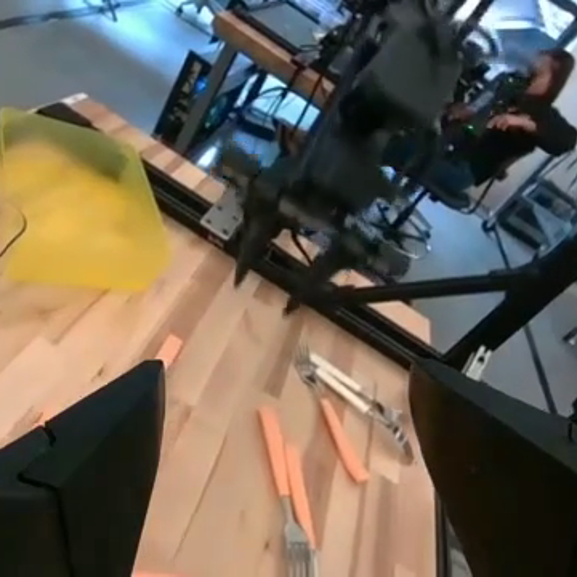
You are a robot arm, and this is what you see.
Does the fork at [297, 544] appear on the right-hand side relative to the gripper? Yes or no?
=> yes
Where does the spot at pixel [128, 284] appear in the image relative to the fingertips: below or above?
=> above
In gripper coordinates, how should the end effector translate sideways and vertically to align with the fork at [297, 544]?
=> 0.042 m to the right, then 0.336 m down
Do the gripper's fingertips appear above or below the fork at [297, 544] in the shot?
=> above
